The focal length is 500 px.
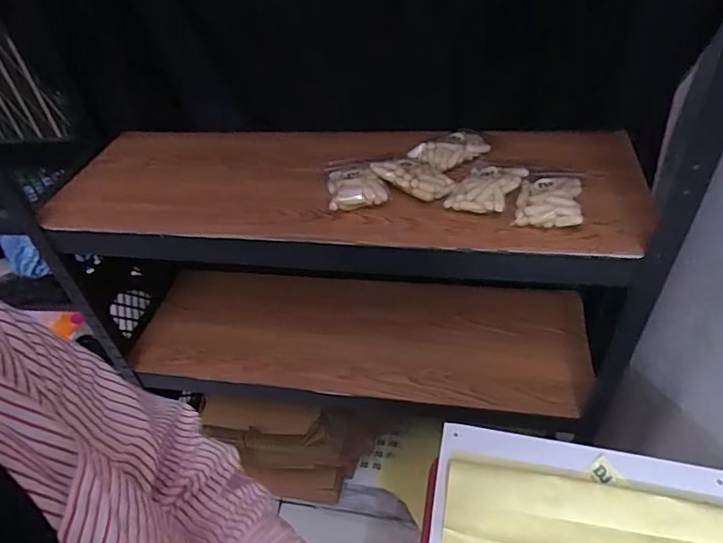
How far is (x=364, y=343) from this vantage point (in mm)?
1040

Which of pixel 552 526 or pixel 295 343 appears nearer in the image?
pixel 552 526

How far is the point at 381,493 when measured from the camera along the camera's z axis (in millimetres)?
1173

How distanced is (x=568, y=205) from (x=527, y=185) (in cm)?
7.2

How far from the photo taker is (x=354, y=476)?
1.200 meters

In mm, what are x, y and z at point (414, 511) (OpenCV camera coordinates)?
(121, 544, 1147)

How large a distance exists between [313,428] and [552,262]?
0.650m

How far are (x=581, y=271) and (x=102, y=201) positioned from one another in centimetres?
72.5

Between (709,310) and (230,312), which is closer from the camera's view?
(709,310)

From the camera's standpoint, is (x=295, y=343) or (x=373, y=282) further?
(x=373, y=282)

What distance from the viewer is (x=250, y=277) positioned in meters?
1.225

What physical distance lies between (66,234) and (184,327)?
1.195 ft

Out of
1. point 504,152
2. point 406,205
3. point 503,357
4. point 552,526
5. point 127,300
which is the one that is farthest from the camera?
point 127,300

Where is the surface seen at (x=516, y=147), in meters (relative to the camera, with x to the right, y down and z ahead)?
(0.249, -0.198, 0.809)

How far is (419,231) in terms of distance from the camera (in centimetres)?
68.2

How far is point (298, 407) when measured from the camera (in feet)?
3.485

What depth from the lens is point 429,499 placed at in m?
0.611

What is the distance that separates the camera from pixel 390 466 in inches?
47.89

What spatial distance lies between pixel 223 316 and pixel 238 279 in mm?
151

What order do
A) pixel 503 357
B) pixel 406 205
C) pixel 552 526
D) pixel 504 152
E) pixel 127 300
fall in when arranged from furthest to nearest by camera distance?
pixel 127 300 > pixel 503 357 > pixel 504 152 > pixel 406 205 > pixel 552 526

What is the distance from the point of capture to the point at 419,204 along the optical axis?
708mm

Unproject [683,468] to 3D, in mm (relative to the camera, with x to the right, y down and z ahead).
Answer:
(379, 232, 593)

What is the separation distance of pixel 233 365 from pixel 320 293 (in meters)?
0.271
